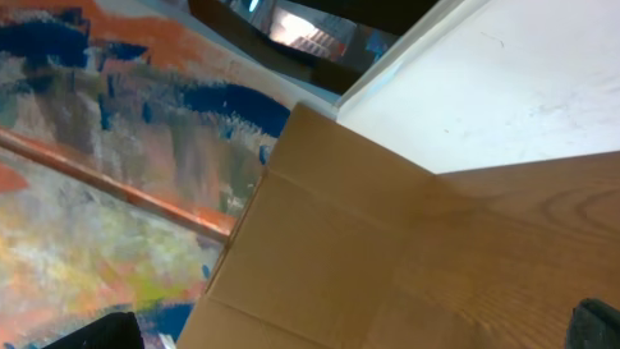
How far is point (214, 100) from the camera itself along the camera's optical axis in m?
1.189

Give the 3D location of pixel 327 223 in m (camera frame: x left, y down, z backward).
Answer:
(-0.054, 0.142, -1.210)

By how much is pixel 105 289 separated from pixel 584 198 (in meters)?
1.135

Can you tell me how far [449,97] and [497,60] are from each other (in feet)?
0.601

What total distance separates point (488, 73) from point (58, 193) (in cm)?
107.3

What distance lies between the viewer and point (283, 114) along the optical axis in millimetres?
1217

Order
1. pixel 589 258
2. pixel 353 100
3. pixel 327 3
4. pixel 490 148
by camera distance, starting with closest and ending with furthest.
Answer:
pixel 589 258
pixel 327 3
pixel 490 148
pixel 353 100

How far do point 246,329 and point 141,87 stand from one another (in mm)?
724

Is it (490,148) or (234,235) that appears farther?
(234,235)

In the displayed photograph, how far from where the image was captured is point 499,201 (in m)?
0.886

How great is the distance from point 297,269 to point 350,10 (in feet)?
2.387

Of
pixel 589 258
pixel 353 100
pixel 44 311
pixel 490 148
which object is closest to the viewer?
pixel 589 258

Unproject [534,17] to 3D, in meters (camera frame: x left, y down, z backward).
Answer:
(-0.253, -0.177, -0.454)

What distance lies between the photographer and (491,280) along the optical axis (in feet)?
2.578

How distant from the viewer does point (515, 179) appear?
86.5 cm

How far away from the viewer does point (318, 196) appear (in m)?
1.211

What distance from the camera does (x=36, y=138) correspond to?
3.662 feet

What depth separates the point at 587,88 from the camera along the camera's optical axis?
0.528m

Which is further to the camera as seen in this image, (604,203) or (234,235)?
(234,235)

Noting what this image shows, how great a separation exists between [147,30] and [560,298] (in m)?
1.156

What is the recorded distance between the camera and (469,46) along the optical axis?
57.0 cm

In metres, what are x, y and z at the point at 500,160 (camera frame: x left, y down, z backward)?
(-0.434, -0.032, -0.918)

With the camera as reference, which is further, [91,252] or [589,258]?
[91,252]
